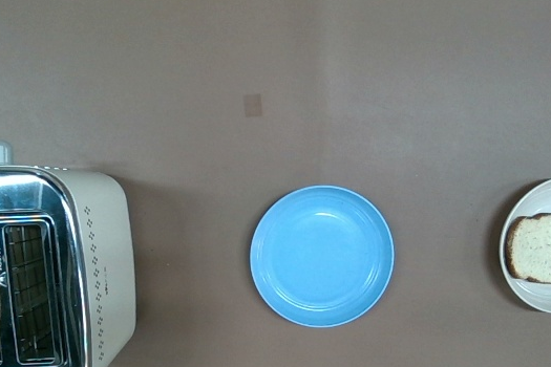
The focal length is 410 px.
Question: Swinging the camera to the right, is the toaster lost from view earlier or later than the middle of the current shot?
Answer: earlier

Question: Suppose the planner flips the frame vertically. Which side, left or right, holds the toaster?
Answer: left

